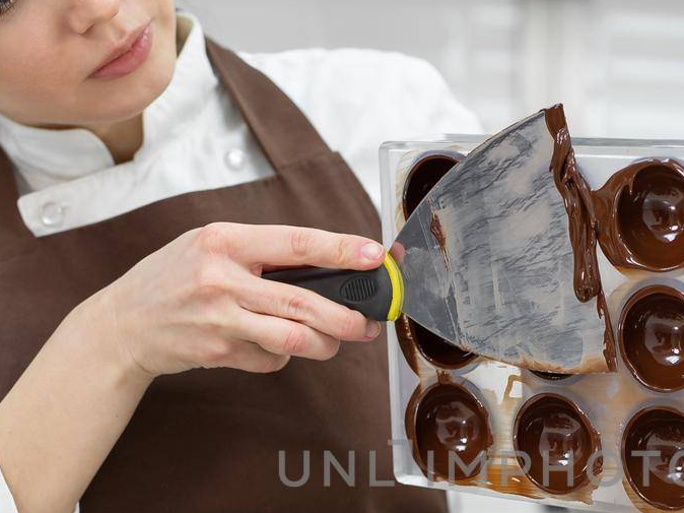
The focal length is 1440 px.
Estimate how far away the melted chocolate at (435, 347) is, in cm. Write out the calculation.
Opposite edges: (396, 322), (473, 363)
Real span ~ 5.9 cm
Span in pixels = sqrt((473 - 396)**2 + (363 - 322)**2) = 87 px
Depth = focal length * real span / span in pixels = 1440 * 5.9 / 87 = 97.7 cm
